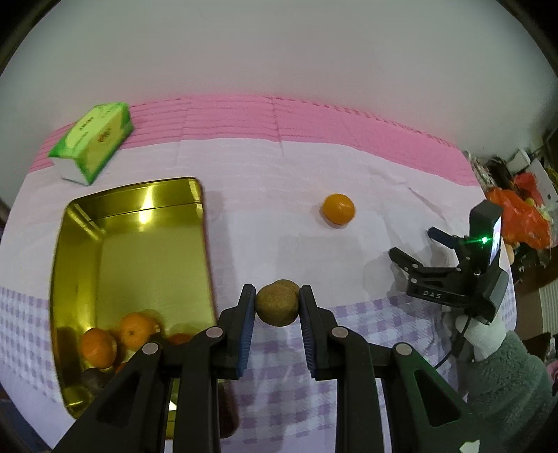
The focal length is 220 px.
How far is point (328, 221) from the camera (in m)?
0.254
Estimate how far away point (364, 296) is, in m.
0.219
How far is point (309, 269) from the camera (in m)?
0.223
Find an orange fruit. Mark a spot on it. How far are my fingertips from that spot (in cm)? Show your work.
Where the fingertips would meet: pixel (277, 294), depth ~ 13.1 cm
Orange fruit: pixel (338, 206), depth ~ 23.3 cm
Ahead = object depth - fingertip depth = 23.3 - 13.1 = 10.2 cm
Right of the fingertips ~ 6.8 cm
Down from the fingertips ~ -7.0 cm
Total distance = sqrt(ahead**2 + right**2 + down**2) = sqrt(10.2**2 + 6.8**2 + (-7.0)**2) = 14.1 cm
